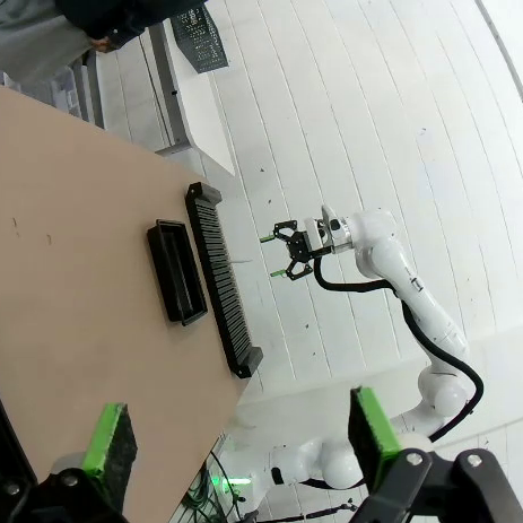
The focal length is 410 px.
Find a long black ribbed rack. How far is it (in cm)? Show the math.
Position in the image: (202, 198)
Opposite edges: (199, 183), (249, 377)
Apparent size = √((249 - 199)² + (377 - 183)²) = 200 px
Real size ≈ 47.7 cm
Depth = focal length · real size / apparent size = 410 · 47.7 / 200 = 97.8 cm
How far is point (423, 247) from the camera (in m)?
2.004
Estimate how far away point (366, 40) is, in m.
1.966
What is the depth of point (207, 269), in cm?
94.2
